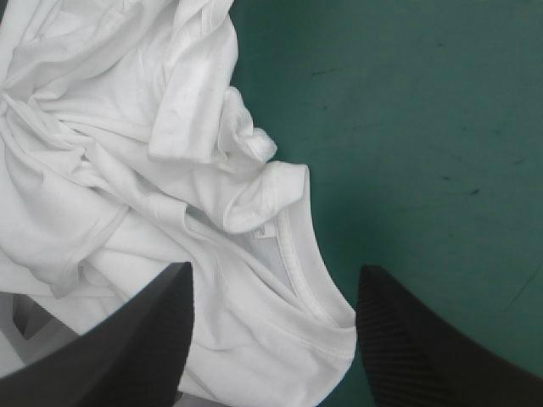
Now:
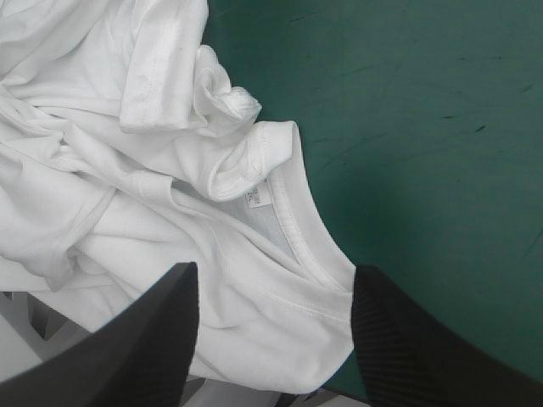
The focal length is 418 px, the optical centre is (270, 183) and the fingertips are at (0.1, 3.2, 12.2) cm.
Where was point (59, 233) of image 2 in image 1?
[73, 245]
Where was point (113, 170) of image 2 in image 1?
[131, 191]
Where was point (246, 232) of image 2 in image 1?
[249, 261]
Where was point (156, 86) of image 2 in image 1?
[184, 121]
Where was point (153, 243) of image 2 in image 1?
[160, 262]
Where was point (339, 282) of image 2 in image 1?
[333, 318]
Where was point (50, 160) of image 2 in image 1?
[71, 174]
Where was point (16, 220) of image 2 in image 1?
[30, 227]
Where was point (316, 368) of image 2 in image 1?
[303, 396]
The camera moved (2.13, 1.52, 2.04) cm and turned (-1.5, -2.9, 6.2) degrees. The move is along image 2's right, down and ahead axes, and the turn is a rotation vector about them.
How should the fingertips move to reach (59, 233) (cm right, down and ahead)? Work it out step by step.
Match in image 1: (73, 245)
Lens distortion: small
Without the rotation = (73, 245) rotated by (1.5, 2.9, -6.2) degrees = (106, 252)
Shift in x = 106 - 59 = 47 px
Pixels from centre = 106 - 270 = -164 px
Depth = (focal length * move right - pixels from centre * move ahead) / shift = (418 * 2.13 - (-164) * 2.04) / 47 = (890.34 - (-334.56)) / 47 = 1224.9 / 47 = 26.1 cm
Right of the camera = (x - centre x) * depth / focal length = (59 - 270) * 26.1 / 418 = -13.2 cm
Down from the camera = (y - centre y) * depth / focal length = (233 - 183) * 26.1 / 418 = 3.1 cm
Offset = (right, down, depth) - fingertips = (-13.2, 3.1, 26.1) - (0.1, 3.2, 12.2) = (-13.3, -0.1, 13.9) cm
Between the fingers? no
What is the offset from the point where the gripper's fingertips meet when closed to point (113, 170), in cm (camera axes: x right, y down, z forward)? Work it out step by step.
Match in image 1: (131, 191)
Lens distortion: small
Without the rotation = (131, 191) rotated by (1.5, 2.9, -6.2) degrees = (155, 194)
Shift in x = 155 - 113 = 42 px
Pixels from centre = 155 - 270 = -115 px
Depth = (focal length * move right - pixels from centre * move ahead) / shift = (418 * 2.13 - (-115) * 2.04) / 42 = (890.34 - (-234.6)) / 42 = 1124.94 / 42 = 26.8 cm
Right of the camera = (x - centre x) * depth / focal length = (113 - 270) * 26.8 / 418 = -10.1 cm
Down from the camera = (y - centre y) * depth / focal length = (170 - 183) * 26.8 / 418 = -0.8 cm
Offset = (right, down, depth) - fingertips = (-10.1, -0.8, 26.8) - (0.1, 3.2, 12.2) = (-10.2, -4.0, 14.6) cm
Between the fingers? no
